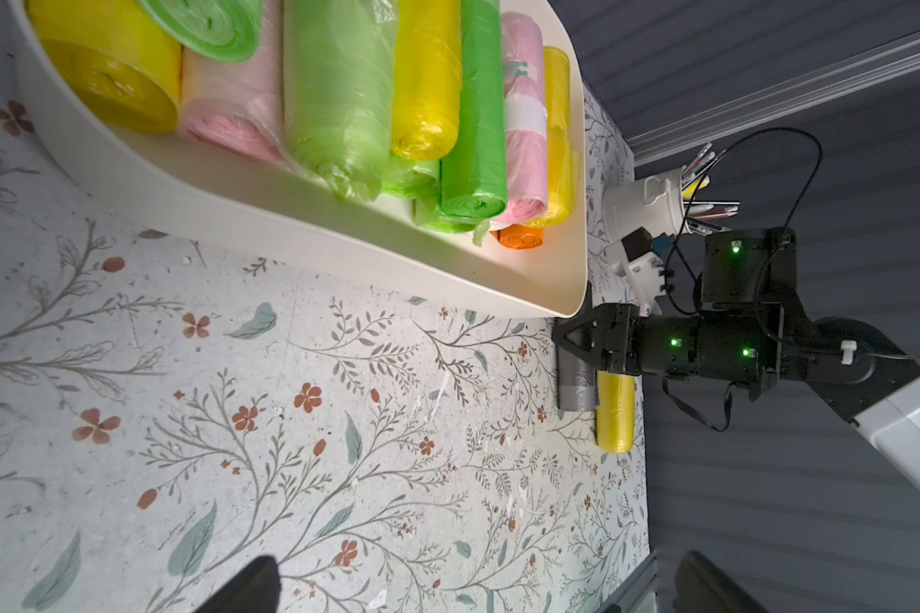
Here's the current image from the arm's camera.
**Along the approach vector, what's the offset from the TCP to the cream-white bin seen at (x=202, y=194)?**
7.7 cm.

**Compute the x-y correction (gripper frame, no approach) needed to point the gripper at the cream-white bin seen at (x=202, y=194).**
8.9 cm to the left, 7.0 cm up.

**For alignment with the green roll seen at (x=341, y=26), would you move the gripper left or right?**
Left.

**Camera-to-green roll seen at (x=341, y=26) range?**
16.9 cm.

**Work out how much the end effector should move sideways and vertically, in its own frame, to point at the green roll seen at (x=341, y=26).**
5.6 cm to the left, 12.5 cm up.

